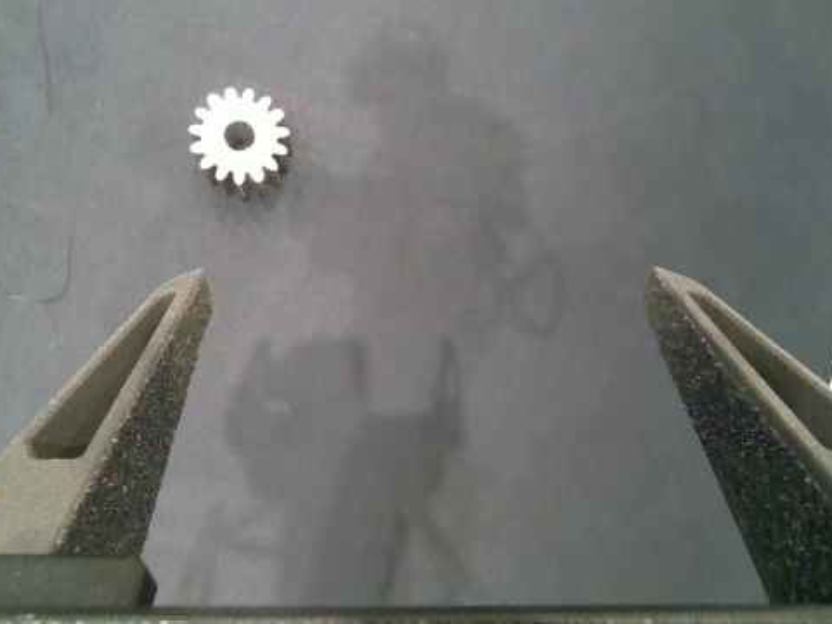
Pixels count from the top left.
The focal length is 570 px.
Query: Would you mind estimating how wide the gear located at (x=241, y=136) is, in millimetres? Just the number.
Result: 49
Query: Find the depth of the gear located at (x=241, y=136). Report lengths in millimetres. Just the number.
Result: 301
